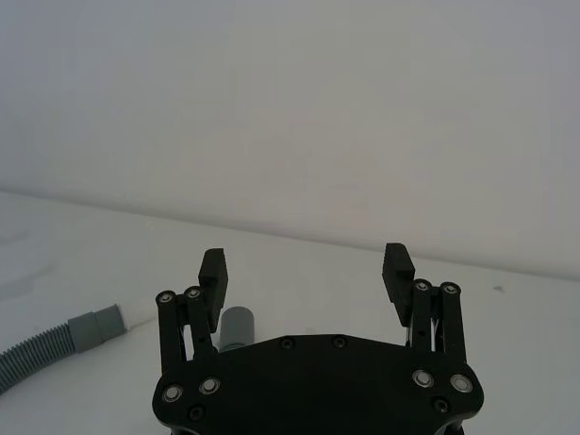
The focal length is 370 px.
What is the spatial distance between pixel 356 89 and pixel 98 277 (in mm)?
311

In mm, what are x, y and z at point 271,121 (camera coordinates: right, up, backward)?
(-21, 107, -409)

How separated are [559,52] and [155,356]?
422mm

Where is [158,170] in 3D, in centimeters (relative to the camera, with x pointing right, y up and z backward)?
(-17.0, 6.1, -48.0)

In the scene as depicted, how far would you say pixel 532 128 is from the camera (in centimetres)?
34.9

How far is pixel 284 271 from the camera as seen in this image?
372 millimetres

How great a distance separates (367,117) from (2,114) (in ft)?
1.570

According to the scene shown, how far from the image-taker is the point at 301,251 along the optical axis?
1.320 ft

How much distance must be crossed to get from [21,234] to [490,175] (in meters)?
0.503

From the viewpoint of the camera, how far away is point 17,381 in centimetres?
25.9

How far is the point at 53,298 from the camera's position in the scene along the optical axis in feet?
1.065

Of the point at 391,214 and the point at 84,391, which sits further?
the point at 391,214

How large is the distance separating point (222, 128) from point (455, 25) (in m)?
0.259

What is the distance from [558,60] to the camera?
0.321 metres

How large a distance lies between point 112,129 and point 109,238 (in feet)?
0.501

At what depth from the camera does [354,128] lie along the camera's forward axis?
0.389 metres

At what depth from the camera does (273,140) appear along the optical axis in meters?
0.419

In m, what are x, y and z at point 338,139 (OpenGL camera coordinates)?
(0.052, 0.085, -0.399)

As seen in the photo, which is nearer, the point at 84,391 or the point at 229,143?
the point at 84,391

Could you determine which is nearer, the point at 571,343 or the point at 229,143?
the point at 571,343

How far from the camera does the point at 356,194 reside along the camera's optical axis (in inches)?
16.77
